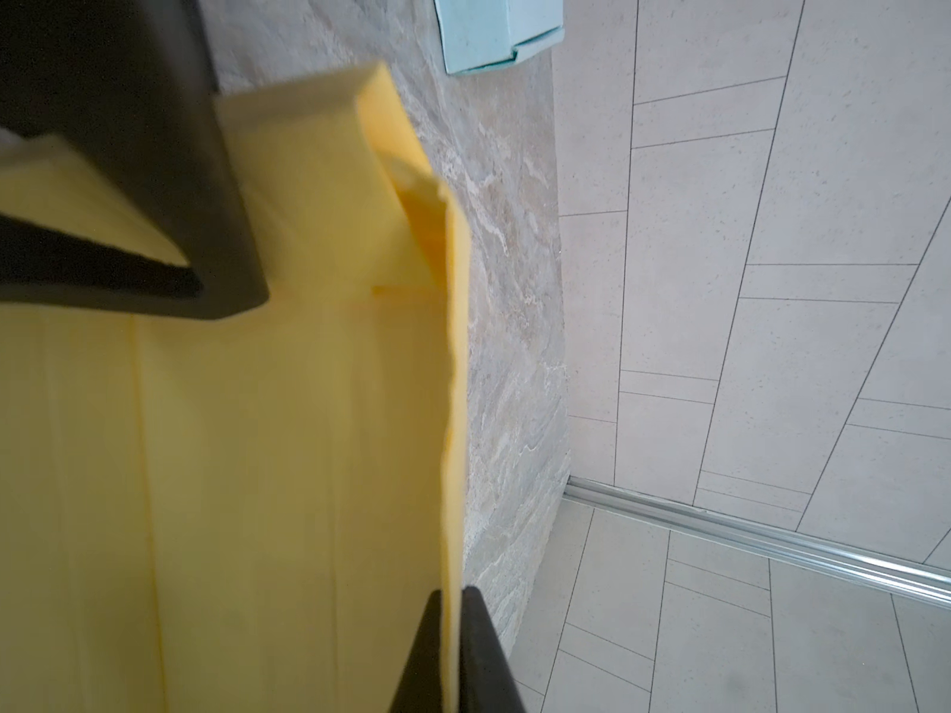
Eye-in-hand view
The along-axis distance from the fingertips to the finished light blue paper box at (493, 33) works out to 8 inches.
The side of the gripper that the finished light blue paper box at (493, 33) is on is the right.
